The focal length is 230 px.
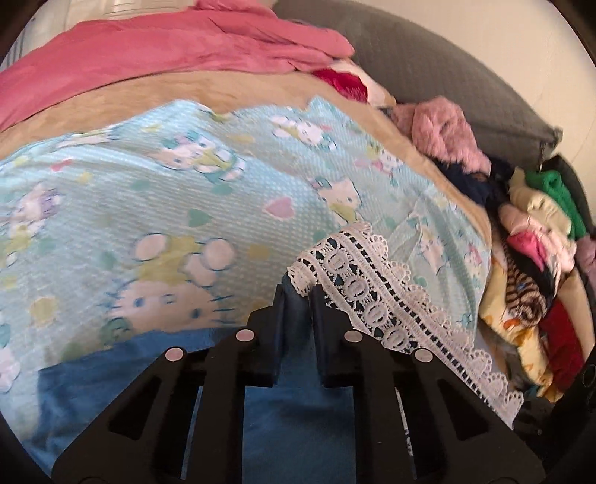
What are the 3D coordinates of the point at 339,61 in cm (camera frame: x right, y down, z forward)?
(20.6, -86.5, 87.3)

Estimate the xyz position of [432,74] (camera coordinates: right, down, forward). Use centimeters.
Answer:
(68.4, -82.6, 78.9)

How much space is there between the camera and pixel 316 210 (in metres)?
0.25

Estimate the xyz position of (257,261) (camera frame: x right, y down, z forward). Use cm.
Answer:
(-3.4, 2.0, 19.2)

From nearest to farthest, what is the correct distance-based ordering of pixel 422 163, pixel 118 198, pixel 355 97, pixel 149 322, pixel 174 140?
pixel 149 322 < pixel 118 198 < pixel 174 140 < pixel 422 163 < pixel 355 97

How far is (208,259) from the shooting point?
6.93 inches

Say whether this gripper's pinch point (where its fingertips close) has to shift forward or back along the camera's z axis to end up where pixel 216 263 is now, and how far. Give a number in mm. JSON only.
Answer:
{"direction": "forward", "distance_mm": 46}

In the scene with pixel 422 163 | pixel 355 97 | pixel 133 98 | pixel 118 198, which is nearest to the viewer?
pixel 118 198

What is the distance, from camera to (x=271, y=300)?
6.88 inches

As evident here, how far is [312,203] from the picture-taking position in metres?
0.25

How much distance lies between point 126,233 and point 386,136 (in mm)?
674

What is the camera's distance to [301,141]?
347mm

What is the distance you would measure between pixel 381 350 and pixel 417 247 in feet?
0.86

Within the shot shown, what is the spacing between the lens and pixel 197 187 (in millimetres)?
220

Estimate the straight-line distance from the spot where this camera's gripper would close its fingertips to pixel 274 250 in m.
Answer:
0.08

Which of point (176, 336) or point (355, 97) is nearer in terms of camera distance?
point (176, 336)

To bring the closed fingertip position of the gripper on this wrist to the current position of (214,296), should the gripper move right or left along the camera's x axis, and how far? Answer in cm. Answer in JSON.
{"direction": "left", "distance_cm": 6.2}

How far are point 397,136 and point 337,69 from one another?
0.50m

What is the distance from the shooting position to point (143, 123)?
240 mm

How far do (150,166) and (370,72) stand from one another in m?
1.27

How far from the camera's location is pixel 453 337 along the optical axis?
0.10m

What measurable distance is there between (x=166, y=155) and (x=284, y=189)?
0.15 metres

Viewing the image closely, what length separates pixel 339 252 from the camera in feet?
0.40

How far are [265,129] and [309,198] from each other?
16.3cm

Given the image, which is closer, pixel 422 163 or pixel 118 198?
pixel 118 198

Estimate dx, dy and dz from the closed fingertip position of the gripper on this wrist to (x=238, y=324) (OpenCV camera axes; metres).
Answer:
(-0.042, 0.028, 0.022)

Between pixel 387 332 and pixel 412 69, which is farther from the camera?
pixel 412 69
